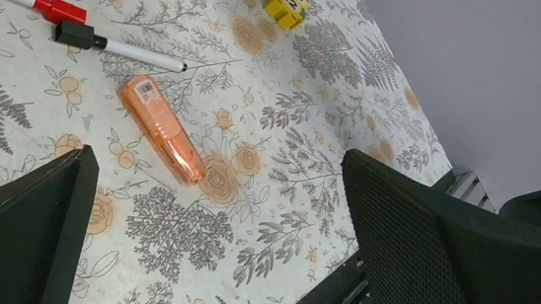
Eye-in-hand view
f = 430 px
Plotting raw top-origin pixel (x, y) centers on a standard y-up chart, which point sits nearer the chart's bottom, the orange highlighter located at (x=143, y=100) or the red-capped marker located at (x=56, y=9)?
[A] the red-capped marker
[B] the orange highlighter
Answer: A
Is it untrue that the orange highlighter located at (x=143, y=100) is not left of the red-capped marker located at (x=56, y=9)?
[A] yes
[B] no
Answer: B
A person stands in front of the camera, facing it. Which of their hands, right or left, is farther from the red-capped marker located at (x=56, y=9)?
[A] left
[B] right
Answer: A
Reading the picture upward from its lower edge, which comes last, the orange highlighter located at (x=143, y=100) or the red-capped marker located at (x=56, y=9)?
[A] the orange highlighter
[B] the red-capped marker
Answer: B
